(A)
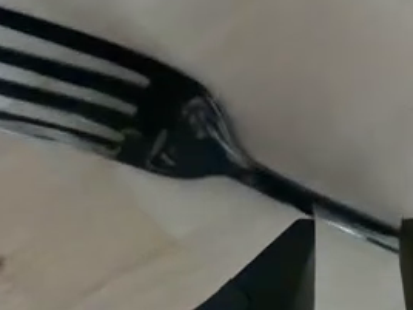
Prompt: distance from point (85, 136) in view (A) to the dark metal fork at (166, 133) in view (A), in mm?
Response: 18 mm

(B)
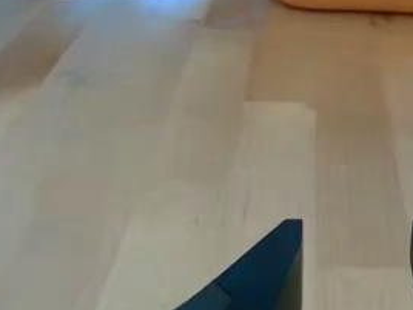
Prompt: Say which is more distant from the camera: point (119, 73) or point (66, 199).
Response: point (119, 73)

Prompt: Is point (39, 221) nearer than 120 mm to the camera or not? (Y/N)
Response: N

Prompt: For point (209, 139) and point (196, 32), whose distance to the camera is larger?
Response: point (196, 32)

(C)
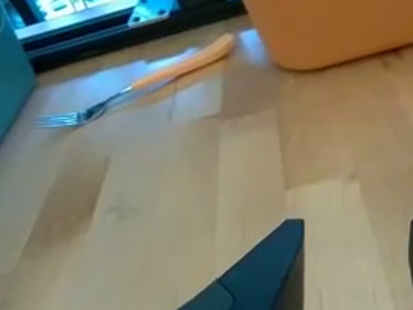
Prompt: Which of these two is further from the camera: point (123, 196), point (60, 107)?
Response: point (60, 107)

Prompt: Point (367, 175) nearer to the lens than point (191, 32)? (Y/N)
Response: Y

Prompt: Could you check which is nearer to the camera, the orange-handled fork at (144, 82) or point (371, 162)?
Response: point (371, 162)

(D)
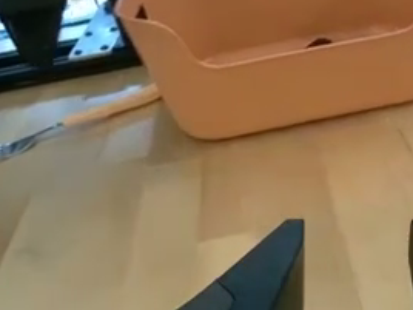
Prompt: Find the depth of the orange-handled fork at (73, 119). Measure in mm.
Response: 517 mm

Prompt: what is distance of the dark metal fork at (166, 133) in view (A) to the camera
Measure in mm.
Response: 114 mm

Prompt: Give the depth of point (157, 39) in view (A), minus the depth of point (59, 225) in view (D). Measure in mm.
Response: -288 mm

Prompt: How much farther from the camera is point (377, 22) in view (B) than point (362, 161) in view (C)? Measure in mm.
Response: 86 mm

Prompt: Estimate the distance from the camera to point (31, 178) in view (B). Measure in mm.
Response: 295 mm

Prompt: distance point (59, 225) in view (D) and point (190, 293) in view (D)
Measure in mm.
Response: 134 mm

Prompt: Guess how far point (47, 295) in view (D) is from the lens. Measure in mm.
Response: 341 mm

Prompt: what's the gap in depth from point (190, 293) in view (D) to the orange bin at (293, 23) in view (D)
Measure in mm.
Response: 217 mm

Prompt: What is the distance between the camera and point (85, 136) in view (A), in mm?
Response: 117 mm

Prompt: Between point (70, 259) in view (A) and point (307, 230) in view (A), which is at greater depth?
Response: point (70, 259) in view (A)

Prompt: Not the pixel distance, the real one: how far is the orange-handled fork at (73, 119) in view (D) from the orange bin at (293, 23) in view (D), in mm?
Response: 242 mm

